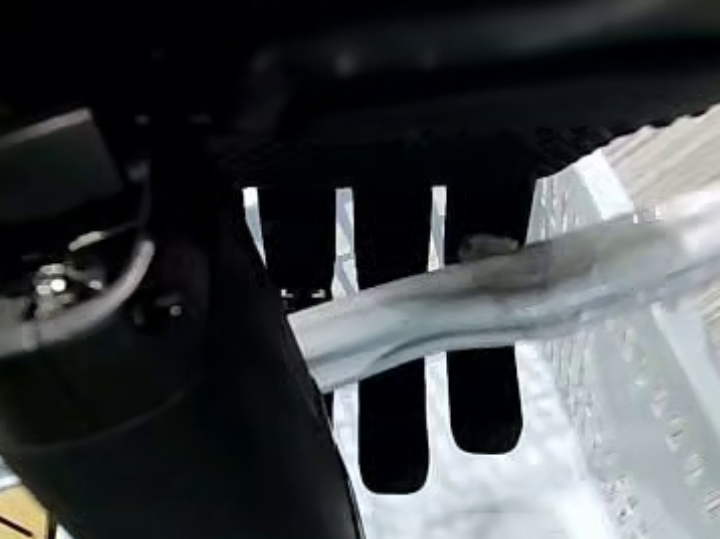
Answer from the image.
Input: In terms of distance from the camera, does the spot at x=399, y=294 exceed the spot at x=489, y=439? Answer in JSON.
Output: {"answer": false}
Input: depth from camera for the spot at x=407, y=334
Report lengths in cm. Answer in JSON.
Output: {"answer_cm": 9.3}
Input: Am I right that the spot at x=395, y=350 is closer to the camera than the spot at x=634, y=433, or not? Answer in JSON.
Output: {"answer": true}
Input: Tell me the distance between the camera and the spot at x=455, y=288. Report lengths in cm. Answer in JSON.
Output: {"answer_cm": 9.3}
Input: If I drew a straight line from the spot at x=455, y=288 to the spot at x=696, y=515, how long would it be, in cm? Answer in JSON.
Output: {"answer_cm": 16.7}
